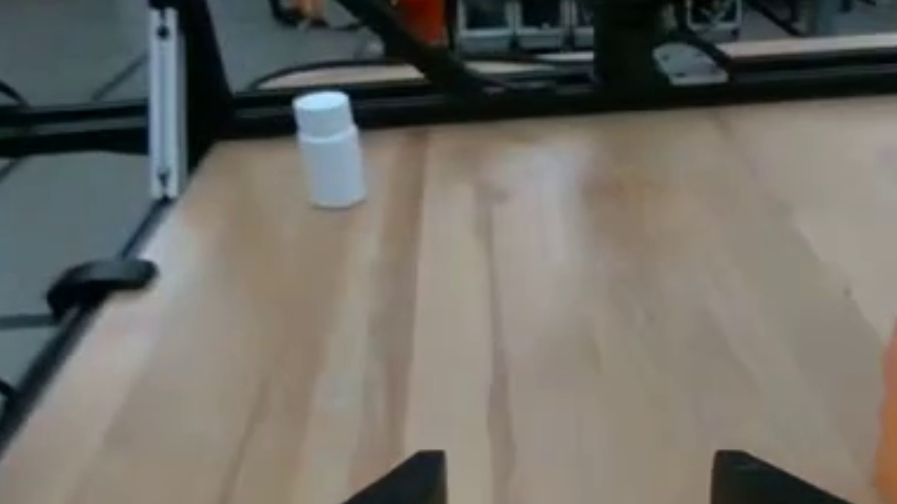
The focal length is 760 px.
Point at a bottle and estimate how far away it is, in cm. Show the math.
Position in the image: (323, 109)
Opposite edges: (320, 91), (342, 207)
Size in the image = √((342 − 320)² + (207 − 91)²) = 118 px
Physical size ≈ 7.6 cm
Depth = focal length × physical size ÷ size in the image = 760 × 7.6 ÷ 118 = 48.9 cm
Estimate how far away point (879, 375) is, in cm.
35.2
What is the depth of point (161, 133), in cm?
56.6
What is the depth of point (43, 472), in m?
0.328
